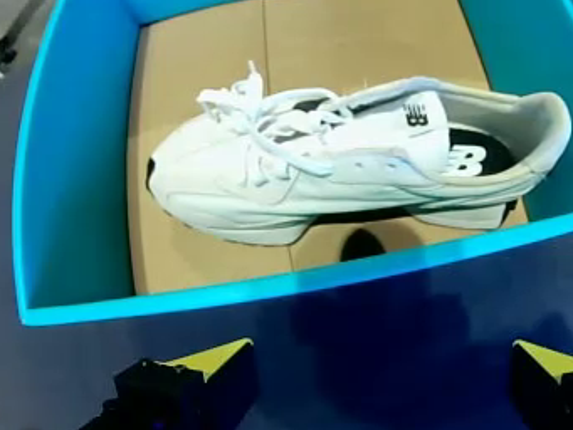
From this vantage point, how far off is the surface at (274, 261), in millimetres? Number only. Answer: 280
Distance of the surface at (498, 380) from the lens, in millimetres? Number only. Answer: 244
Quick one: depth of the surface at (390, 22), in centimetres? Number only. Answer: 30.6
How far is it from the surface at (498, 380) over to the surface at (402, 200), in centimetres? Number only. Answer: 19.7
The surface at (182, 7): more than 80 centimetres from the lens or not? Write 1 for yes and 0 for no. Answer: 0
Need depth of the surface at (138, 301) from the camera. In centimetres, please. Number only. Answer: 14.8
